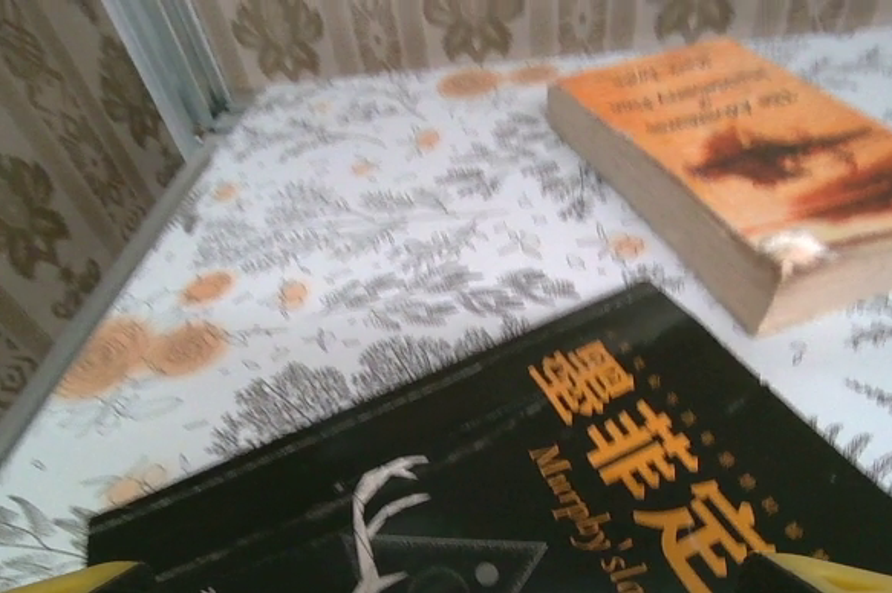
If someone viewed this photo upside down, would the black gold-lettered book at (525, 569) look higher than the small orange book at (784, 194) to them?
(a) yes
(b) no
a
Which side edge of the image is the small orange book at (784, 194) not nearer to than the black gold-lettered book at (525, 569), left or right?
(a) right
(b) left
b
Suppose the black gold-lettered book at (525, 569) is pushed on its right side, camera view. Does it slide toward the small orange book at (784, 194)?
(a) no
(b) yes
a
